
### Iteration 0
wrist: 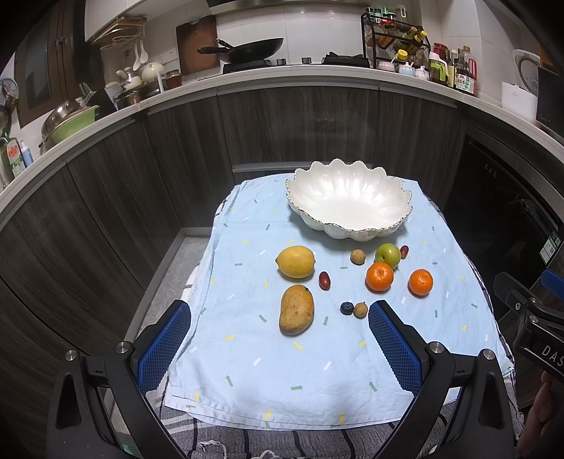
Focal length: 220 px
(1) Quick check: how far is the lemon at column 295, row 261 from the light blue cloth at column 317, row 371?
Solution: Roughly 168 mm in a straight line.

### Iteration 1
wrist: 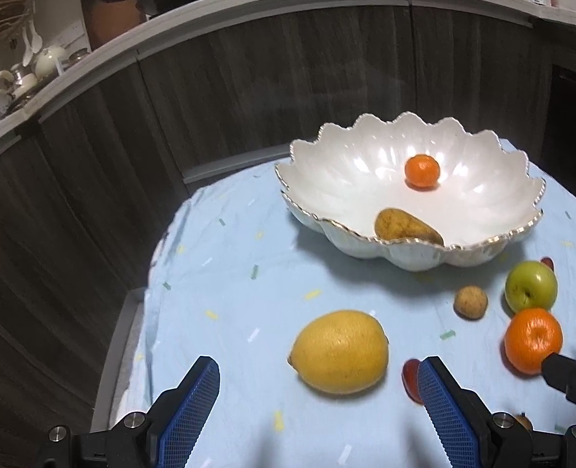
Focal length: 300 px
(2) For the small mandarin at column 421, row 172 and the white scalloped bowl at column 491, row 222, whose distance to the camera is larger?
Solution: I think the small mandarin.
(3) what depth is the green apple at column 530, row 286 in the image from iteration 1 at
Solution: Around 166 mm.

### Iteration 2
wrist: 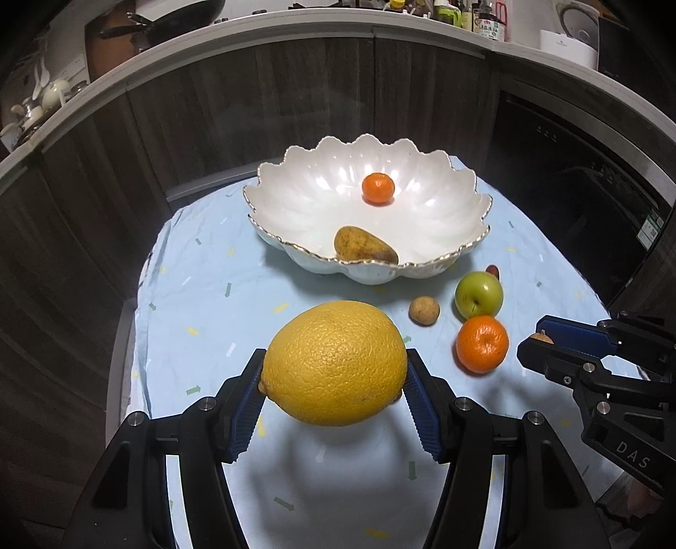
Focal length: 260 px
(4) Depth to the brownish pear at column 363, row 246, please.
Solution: Its depth is about 224 mm.
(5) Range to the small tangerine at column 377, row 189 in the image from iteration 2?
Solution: Roughly 316 mm.
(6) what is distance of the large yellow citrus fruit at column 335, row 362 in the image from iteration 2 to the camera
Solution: About 86 mm.
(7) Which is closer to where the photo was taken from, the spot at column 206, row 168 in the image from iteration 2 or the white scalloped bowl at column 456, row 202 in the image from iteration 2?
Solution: Pretty sure it's the white scalloped bowl at column 456, row 202 in the image from iteration 2.
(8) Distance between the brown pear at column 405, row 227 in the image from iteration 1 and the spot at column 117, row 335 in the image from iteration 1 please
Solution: The distance is about 934 mm.
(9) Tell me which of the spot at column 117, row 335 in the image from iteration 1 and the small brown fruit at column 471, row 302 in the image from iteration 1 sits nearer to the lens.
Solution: The small brown fruit at column 471, row 302 in the image from iteration 1, it seems.
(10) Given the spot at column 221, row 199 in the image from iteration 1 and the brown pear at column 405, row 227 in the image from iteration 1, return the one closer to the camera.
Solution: Going with the brown pear at column 405, row 227 in the image from iteration 1.
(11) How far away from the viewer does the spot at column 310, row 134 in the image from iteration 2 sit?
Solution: It's roughly 564 mm from the lens.
